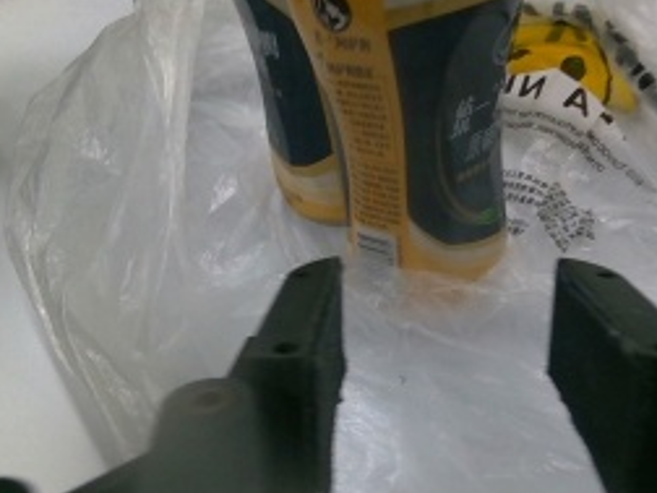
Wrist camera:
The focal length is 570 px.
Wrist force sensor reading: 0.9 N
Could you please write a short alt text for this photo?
A robot gripper's view of a clear plastic bag with printed markings and labelled drink containers.
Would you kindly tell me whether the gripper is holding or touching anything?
The gripper's jaws are open and don't appear to be holding anything, though they may be brushing the plastic.
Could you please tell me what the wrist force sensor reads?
It reads 0.9 N.
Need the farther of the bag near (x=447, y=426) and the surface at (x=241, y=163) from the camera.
the surface at (x=241, y=163)
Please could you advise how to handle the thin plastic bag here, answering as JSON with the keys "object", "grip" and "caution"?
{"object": "clear plastic bag", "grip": "pinch gathered folds gently", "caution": "move slowly, as thin plastic can snag or tear"}
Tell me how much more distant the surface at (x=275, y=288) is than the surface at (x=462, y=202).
57mm
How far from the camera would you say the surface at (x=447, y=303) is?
185mm
